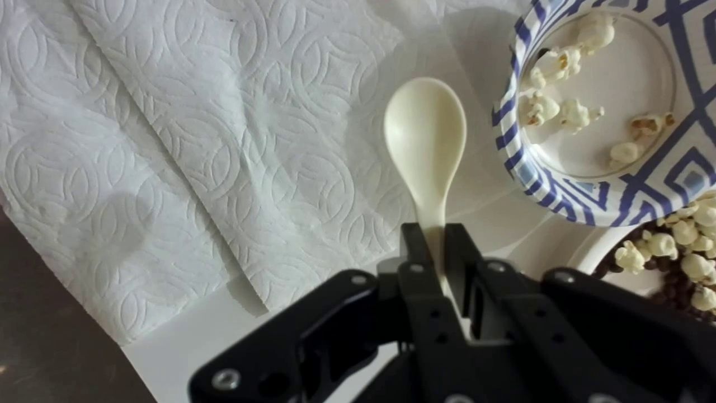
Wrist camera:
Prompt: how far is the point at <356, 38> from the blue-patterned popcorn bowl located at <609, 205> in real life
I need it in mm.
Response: about 181 millimeters

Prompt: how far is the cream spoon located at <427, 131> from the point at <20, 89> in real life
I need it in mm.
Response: about 245 millimeters

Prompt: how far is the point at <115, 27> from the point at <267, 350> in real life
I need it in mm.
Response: about 233 millimeters

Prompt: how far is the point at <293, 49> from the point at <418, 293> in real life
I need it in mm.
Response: about 187 millimeters

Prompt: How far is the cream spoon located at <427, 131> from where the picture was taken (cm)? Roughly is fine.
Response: about 17 centimeters

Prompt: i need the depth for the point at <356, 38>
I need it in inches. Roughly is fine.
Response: about 10 inches

